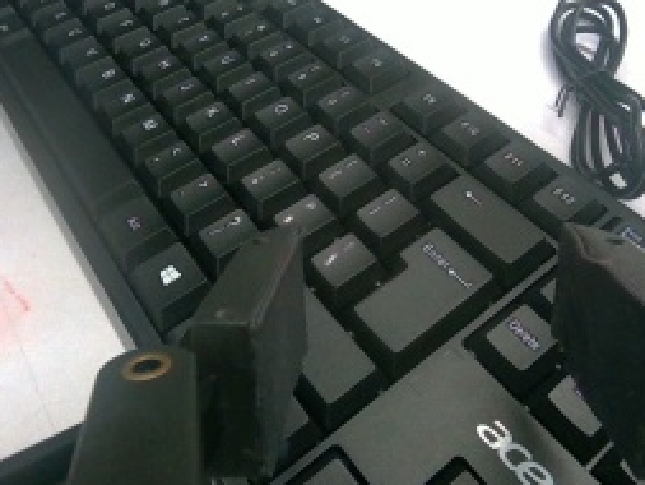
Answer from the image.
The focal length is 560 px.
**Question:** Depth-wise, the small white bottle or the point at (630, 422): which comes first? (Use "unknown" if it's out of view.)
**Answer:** unknown

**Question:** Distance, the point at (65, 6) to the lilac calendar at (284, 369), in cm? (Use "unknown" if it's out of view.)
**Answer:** unknown

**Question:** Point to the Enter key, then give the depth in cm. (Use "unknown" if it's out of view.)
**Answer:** (429, 276), 14.0 cm

